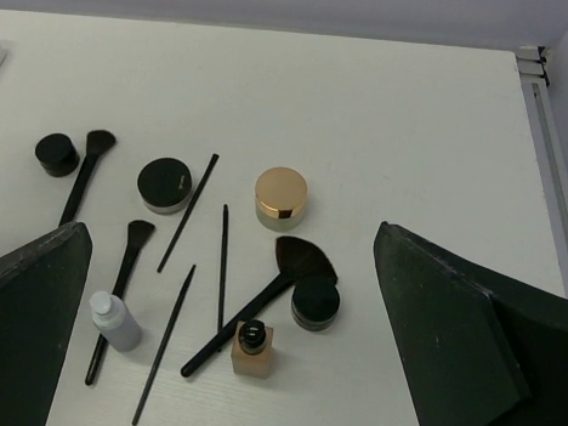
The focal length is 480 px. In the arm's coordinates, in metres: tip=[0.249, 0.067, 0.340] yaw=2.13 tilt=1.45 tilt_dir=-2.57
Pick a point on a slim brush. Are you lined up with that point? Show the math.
Slim brush: at (126, 270)
Going straight down, the gripper lands at: (251, 400)
Error right in the image ~ -0.129 m
Error up in the image ~ 0.124 m
Image right, in the arm's axes = (cos(yaw), sin(yaw)) = (cos(2.13), sin(2.13)) = (-0.531, 0.848)
Image up, in the arm's axes = (-sin(yaw), cos(yaw)) = (-0.848, -0.531)
Move = error right * image right + error up * image up = -0.129 * (-0.531, 0.848) + 0.124 * (-0.848, -0.531) = (-0.037, -0.175) m
Target = tip + move = (0.249, 0.067) + (-0.037, -0.175) = (0.212, -0.108) m
Distance to move = sqrt((-0.037)**2 + (-0.175)**2) = 0.179 m
Lined up (within 0.02 m)? 0.179 >= 0.02, so no
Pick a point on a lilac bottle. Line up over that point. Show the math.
Lilac bottle: at (117, 324)
Going straight down, the gripper lands at: (251, 400)
Error right in the image ~ -0.110 m
Error up in the image ~ 0.048 m
Image right, in the arm's axes = (cos(yaw), sin(yaw)) = (cos(2.13), sin(2.13)) = (-0.531, 0.848)
Image up, in the arm's axes = (-sin(yaw), cos(yaw)) = (-0.848, -0.531)
Move = error right * image right + error up * image up = -0.110 * (-0.531, 0.848) + 0.048 * (-0.848, -0.531) = (0.018, -0.119) m
Target = tip + move = (0.249, 0.067) + (0.018, -0.119) = (0.267, -0.052) m
Distance to move = sqrt(0.018**2 + (-0.119)**2) = 0.120 m
Lined up to begin with (within 0.02 m)? 0.120 >= 0.02, so no
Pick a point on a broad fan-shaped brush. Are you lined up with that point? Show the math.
Broad fan-shaped brush: at (302, 261)
Going straight down, the gripper lands at: (251, 400)
Error right in the image ~ 0.057 m
Error up in the image ~ 0.132 m
Image right, in the arm's axes = (cos(yaw), sin(yaw)) = (cos(2.13), sin(2.13)) = (-0.531, 0.848)
Image up, in the arm's axes = (-sin(yaw), cos(yaw)) = (-0.848, -0.531)
Move = error right * image right + error up * image up = 0.057 * (-0.531, 0.848) + 0.132 * (-0.848, -0.531) = (-0.142, -0.022) m
Target = tip + move = (0.249, 0.067) + (-0.142, -0.022) = (0.107, 0.045) m
Distance to move = sqrt((-0.142)**2 + (-0.022)**2) = 0.144 m
Lined up (within 0.02 m)? 0.144 >= 0.02, so no
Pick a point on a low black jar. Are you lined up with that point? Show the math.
Low black jar: at (313, 300)
Going straight down, the gripper lands at: (251, 400)
Error right in the image ~ 0.061 m
Error up in the image ~ 0.082 m
Image right, in the arm's axes = (cos(yaw), sin(yaw)) = (cos(2.13), sin(2.13)) = (-0.531, 0.848)
Image up, in the arm's axes = (-sin(yaw), cos(yaw)) = (-0.848, -0.531)
Move = error right * image right + error up * image up = 0.061 * (-0.531, 0.848) + 0.082 * (-0.848, -0.531) = (-0.102, 0.008) m
Target = tip + move = (0.249, 0.067) + (-0.102, 0.008) = (0.147, 0.075) m
Distance to move = sqrt((-0.102)**2 + 0.008**2) = 0.102 m
Lined up (within 0.02 m)? 0.102 >= 0.02, so no
